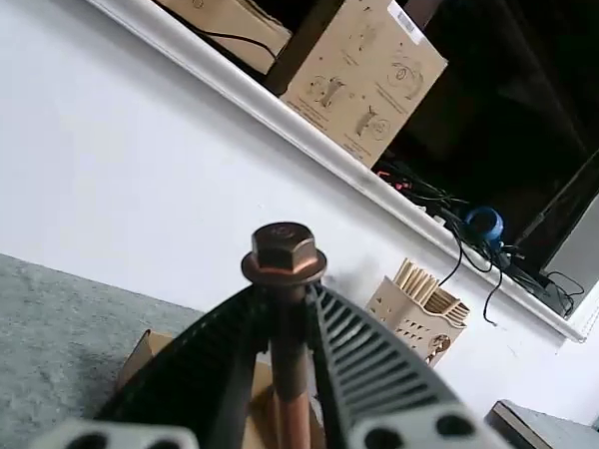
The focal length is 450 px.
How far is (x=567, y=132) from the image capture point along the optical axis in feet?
3.989

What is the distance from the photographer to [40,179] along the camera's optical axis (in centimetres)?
42.1

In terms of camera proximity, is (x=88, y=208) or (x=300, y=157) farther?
(x=300, y=157)

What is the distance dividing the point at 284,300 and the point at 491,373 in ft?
3.479

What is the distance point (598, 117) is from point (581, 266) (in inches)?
17.14

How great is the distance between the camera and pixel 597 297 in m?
1.332

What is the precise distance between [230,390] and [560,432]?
146.3cm

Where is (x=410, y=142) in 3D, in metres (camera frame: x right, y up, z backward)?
(0.233, 0.172, -0.943)

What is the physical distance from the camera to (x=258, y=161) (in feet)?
1.741

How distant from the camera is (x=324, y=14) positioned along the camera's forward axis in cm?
52.8

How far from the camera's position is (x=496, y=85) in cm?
101.2

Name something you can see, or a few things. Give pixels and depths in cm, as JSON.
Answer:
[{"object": "copper-coloured bolt", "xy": [283, 255], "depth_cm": 11.5}]

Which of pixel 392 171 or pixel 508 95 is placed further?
pixel 508 95

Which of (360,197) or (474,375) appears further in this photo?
(474,375)

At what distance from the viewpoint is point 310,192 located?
58.7 centimetres

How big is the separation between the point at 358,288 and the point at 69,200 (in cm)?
43.8

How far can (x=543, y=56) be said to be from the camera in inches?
41.52

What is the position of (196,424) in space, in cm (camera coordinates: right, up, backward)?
(-1.8, -3.6, -8.1)
